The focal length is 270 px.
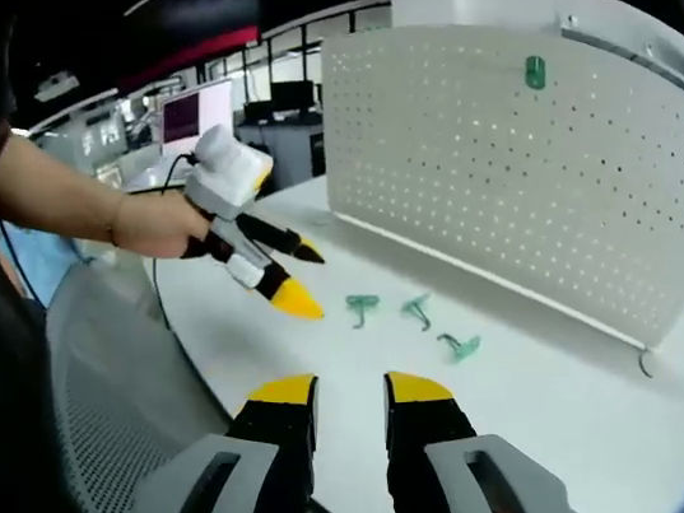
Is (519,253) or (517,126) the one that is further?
(519,253)

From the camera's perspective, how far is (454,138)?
1.078 feet

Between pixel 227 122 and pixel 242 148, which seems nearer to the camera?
pixel 242 148

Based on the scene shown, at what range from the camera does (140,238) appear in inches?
8.33

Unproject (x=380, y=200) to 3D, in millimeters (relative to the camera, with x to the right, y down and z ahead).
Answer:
(69, -101, 479)

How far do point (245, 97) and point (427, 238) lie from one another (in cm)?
576.1

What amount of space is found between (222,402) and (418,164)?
16.45 inches

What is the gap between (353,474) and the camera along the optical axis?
181 millimetres

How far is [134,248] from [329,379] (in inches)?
9.73

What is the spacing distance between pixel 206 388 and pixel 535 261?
0.46 m

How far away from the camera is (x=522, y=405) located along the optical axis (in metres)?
0.21

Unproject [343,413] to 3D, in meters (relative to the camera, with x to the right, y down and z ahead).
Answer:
(0.000, 0.155, 0.235)

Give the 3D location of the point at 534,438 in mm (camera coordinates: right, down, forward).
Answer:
(193, 188, 174)

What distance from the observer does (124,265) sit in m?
0.89

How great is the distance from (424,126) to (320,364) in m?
0.35

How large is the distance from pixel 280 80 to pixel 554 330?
5365 millimetres

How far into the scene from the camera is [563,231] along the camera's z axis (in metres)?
0.27

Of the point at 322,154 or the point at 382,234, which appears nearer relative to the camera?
the point at 382,234

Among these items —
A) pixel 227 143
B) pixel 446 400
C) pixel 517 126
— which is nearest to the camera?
pixel 446 400

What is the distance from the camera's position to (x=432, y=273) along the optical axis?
0.41m

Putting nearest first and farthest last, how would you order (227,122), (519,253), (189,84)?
(519,253) < (227,122) < (189,84)

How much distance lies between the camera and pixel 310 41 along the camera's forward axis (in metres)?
3.38

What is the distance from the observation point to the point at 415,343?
30.2cm
